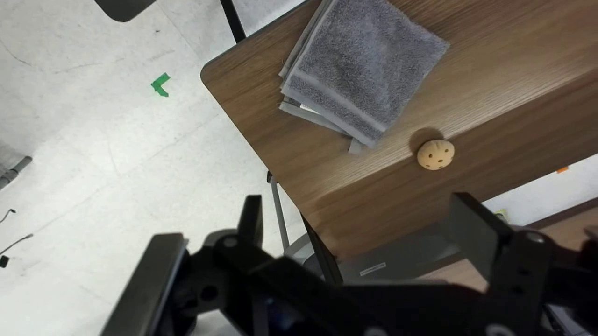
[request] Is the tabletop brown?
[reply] Yes, it's brown with a wood grain
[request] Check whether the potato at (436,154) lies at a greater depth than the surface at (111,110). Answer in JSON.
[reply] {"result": false}
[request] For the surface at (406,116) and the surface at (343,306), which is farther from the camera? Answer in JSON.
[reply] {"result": "surface at (406,116)"}
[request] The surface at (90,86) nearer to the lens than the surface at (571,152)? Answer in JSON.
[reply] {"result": false}
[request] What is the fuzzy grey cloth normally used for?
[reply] Drying or wiping things
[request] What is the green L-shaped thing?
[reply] A piece of tape on the floor
